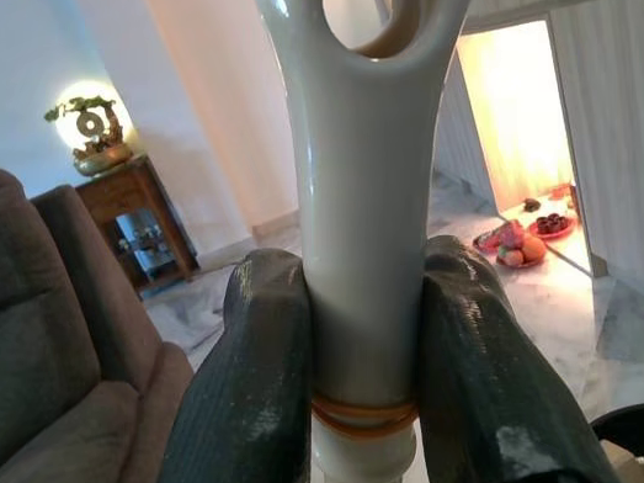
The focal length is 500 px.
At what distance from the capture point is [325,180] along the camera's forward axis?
0.237 ft

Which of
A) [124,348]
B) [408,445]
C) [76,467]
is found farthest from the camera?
[124,348]

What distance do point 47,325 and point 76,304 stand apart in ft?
0.210

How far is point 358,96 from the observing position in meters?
0.065

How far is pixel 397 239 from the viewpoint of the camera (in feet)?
0.246

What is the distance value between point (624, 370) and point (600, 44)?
0.769 m

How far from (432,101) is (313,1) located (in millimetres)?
21

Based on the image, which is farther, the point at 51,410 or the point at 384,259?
the point at 51,410

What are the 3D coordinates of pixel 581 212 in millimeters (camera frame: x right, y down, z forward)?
(775, -87, 1487)

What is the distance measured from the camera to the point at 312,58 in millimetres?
65

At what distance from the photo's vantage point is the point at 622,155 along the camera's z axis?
1214mm

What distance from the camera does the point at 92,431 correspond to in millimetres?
778

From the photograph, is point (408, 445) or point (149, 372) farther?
point (149, 372)

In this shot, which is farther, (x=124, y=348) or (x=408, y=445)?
(x=124, y=348)

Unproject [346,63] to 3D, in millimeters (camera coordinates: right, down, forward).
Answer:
(3, -23, 63)

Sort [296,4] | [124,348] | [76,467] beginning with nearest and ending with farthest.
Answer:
[296,4], [76,467], [124,348]

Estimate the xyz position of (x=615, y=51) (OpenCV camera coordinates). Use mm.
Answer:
(653, -425, 1107)

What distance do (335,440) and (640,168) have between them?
1319 mm

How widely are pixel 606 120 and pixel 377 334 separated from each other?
1.371 meters

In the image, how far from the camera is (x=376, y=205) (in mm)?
72

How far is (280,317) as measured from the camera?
0.236 ft

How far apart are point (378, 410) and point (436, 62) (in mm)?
58

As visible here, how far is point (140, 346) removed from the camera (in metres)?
0.954
